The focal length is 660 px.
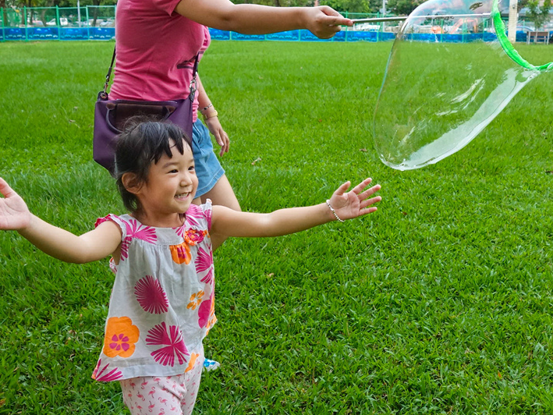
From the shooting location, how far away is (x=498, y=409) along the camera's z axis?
2.64 m

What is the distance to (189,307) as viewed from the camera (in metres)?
2.14

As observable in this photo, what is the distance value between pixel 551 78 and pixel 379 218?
23.4ft

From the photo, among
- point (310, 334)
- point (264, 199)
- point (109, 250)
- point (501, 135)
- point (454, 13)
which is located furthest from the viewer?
point (501, 135)

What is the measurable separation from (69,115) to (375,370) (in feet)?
20.6

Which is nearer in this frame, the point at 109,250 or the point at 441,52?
the point at 109,250

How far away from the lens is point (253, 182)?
17.2ft

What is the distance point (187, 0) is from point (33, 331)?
199 centimetres

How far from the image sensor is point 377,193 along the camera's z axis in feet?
17.2

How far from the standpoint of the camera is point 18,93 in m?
9.80

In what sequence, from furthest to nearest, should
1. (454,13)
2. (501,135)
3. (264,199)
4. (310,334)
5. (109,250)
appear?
(501,135) > (264,199) > (310,334) > (454,13) > (109,250)

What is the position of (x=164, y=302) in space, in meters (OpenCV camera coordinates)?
(-0.34, 0.29, 2.05)

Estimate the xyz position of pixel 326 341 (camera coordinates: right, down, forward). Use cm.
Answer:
(24, 65, 317)

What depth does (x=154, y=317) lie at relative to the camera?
205 centimetres

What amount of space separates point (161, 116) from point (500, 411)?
177 cm

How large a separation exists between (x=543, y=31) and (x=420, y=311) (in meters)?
1.64

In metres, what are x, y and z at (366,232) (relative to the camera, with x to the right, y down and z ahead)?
(0.61, 0.17, 4.42)

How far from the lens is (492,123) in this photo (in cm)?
727

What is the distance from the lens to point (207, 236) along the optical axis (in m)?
2.17

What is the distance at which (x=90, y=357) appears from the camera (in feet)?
10.2

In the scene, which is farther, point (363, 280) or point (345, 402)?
point (363, 280)

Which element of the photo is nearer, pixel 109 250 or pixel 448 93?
pixel 109 250

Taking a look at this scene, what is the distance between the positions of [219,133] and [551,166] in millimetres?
3762
